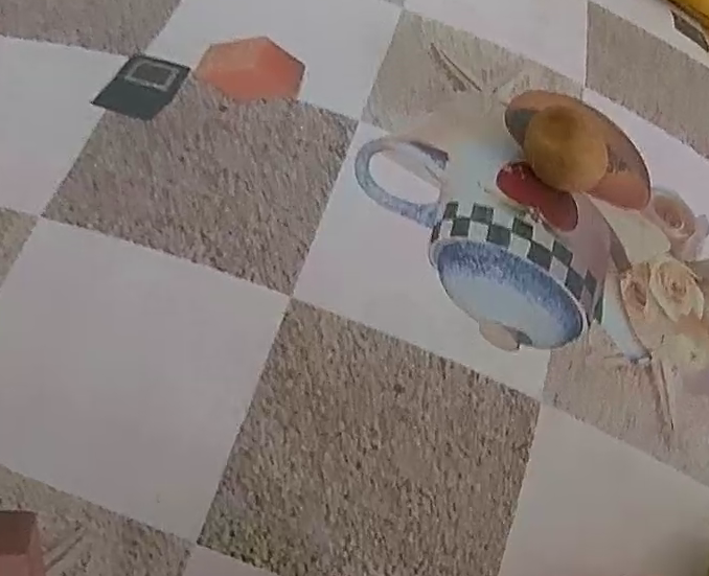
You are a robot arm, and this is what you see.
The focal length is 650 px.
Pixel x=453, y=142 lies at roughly 0.186 m from the camera.
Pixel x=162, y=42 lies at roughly 0.183 m from the camera.
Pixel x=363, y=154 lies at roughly 0.176 m from the camera.
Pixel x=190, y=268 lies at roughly 0.150 m from the camera.
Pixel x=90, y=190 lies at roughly 0.155 m from the camera.
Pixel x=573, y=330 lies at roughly 0.167 m from the camera.
